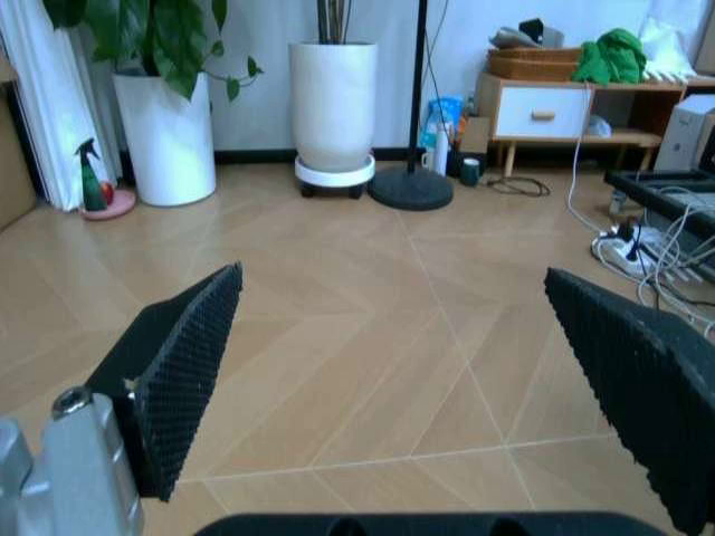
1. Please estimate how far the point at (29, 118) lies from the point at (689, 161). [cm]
292.8cm
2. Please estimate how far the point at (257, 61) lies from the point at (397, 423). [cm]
167.0cm
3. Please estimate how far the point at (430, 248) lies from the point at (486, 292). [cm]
27.1cm
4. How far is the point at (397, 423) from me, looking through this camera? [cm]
77.7cm
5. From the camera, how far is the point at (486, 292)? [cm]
115.5cm
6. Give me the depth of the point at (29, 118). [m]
1.419m
